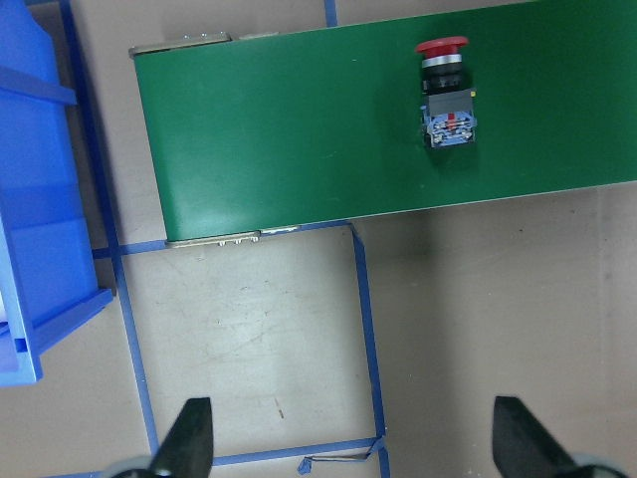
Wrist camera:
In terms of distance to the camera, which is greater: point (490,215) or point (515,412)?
point (490,215)
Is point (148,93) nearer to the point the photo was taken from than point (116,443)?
yes
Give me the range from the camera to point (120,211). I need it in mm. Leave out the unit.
450
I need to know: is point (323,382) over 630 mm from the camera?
no
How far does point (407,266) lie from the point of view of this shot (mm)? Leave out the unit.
462
